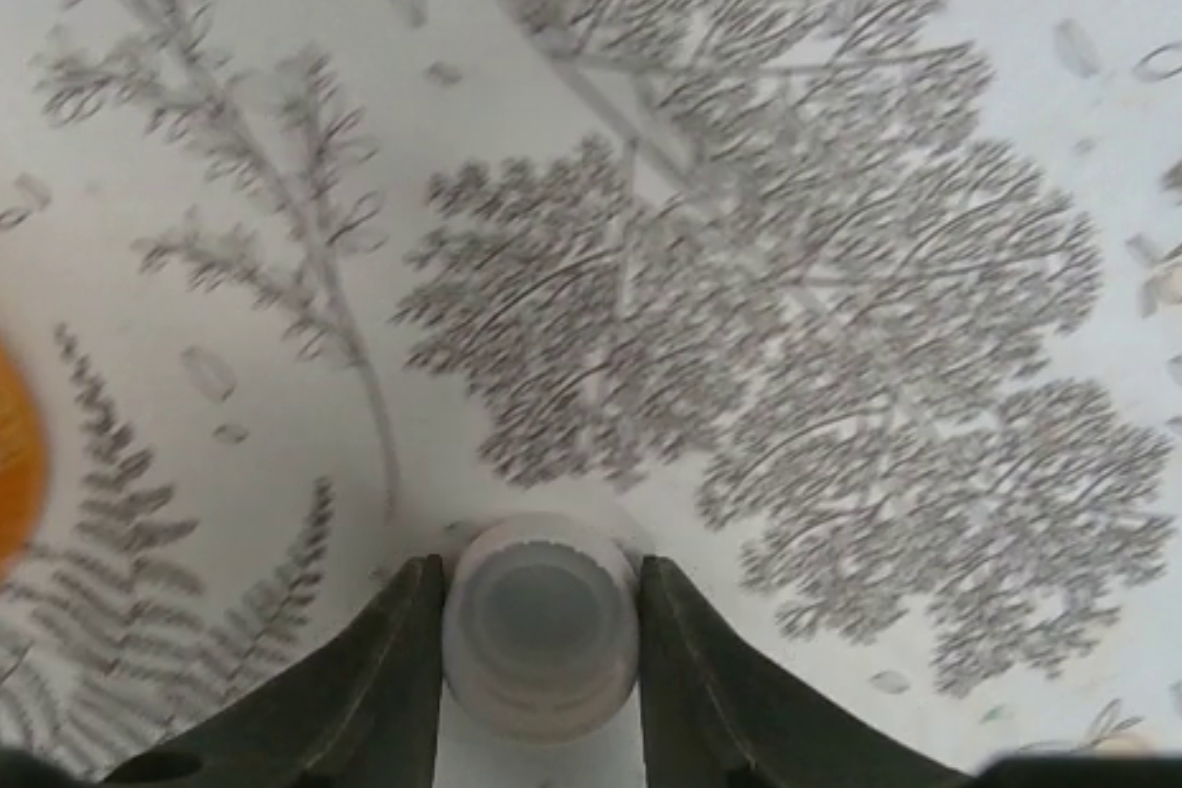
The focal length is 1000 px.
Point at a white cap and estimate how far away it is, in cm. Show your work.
Position in the image: (542, 585)
Endpoints: (540, 514), (540, 740)
Size in the image = 740 − 514 = 226 px
Actual size ≈ 3.4 cm
Depth = focal length × actual size / size in the image = 1000 × 3.4 / 226 = 15.0 cm
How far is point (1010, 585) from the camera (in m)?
0.152
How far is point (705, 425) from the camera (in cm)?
14.5
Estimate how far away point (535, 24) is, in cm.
13.0
